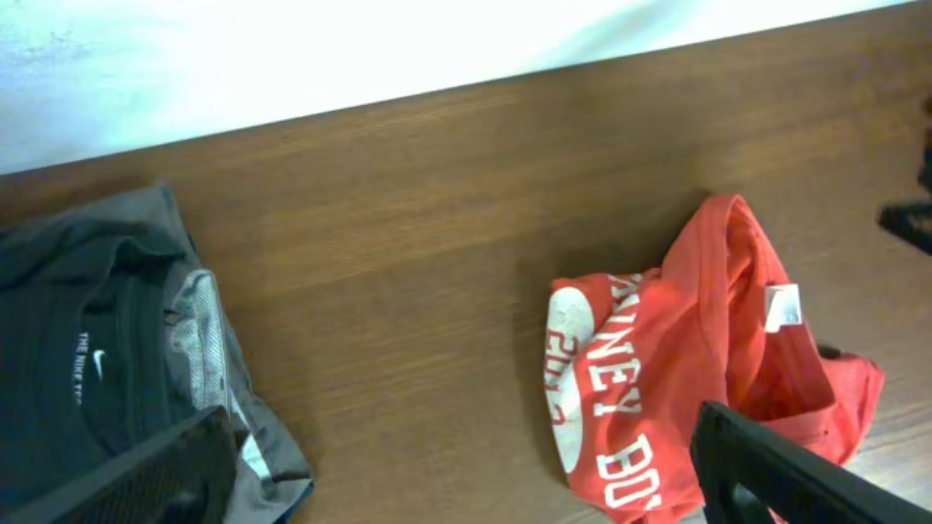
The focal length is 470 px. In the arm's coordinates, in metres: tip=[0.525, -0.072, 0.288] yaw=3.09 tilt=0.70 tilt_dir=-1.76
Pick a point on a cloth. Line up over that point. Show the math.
Cloth: pixel (661, 347)
Spot straight below the gripper: (422, 390)
Error right in the picture ≈ 0.182 m
Error up in the picture ≈ 0.034 m
Picture right, in the arm's axes = (cos(yaw), sin(yaw)) = (cos(3.09), sin(3.09)) = (-0.999, 0.052)
Picture up, in the arm's axes = (-sin(yaw), cos(yaw)) = (-0.052, -0.999)
Move = error right × picture right + error up × picture up = 0.182 × (-0.999, 0.052) + 0.034 × (-0.052, -0.999) = (-0.184, -0.025) m
New position = tip + move = (0.525, -0.072) + (-0.184, -0.025) = (0.341, -0.097) m
Length of the move = √((-0.184)² + (-0.025)²) = 0.186 m
Lined up to begin with (within 0.02 m)? 0.186 ≥ 0.02, so no
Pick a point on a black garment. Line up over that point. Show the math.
Black garment: pixel (89, 398)
Spot straight below the gripper: (422, 390)
Error right in the picture ≈ -0.205 m
Error up in the picture ≈ -0.005 m
Picture right, in the arm's axes = (cos(yaw), sin(yaw)) = (cos(3.09), sin(3.09)) = (-0.999, 0.052)
Picture up, in the arm's axes = (-sin(yaw), cos(yaw)) = (-0.052, -0.999)
Move = error right × picture right + error up × picture up = -0.205 × (-0.999, 0.052) + (-0.005) × (-0.052, -0.999) = (0.205, -0.006) m
New position = tip + move = (0.525, -0.072) + (0.205, -0.006) = (0.730, -0.078) m
Length of the move = √(0.205² + (-0.006)²) = 0.205 m
Lined up to begin with (within 0.02 m)? 0.205 ≥ 0.02, so no
